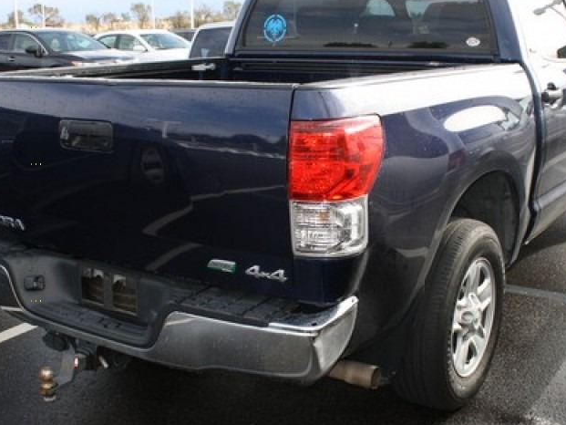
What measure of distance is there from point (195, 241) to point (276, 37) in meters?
2.25

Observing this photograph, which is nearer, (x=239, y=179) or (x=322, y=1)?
(x=239, y=179)

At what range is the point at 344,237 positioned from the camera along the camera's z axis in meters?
2.51

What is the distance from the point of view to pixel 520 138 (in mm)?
3606

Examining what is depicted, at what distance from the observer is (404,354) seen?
3.09 m

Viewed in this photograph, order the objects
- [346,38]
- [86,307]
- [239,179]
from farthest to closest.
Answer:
[346,38]
[86,307]
[239,179]

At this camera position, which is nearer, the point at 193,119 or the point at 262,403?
the point at 193,119

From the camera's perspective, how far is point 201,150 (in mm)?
2597

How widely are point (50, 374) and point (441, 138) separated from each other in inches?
68.1

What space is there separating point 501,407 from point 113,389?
1.76 metres

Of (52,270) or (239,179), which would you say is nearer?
(239,179)

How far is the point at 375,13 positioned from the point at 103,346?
2.35m

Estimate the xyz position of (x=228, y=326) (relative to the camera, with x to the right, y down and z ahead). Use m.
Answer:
(-0.17, 0.36, 2.55)

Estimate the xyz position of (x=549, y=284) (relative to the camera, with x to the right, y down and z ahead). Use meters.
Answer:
(1.70, 0.46, 5.02)

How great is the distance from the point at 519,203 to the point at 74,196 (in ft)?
6.79

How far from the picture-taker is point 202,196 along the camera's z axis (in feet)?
8.66

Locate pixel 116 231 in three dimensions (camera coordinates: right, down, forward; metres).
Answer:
(-0.60, 0.07, 2.91)

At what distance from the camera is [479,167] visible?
10.6ft

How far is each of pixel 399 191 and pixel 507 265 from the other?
146cm

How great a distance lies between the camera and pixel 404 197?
2729 mm

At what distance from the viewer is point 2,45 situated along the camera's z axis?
63.4 ft

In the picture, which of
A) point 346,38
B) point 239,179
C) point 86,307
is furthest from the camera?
point 346,38

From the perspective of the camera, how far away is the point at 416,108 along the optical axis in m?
2.85
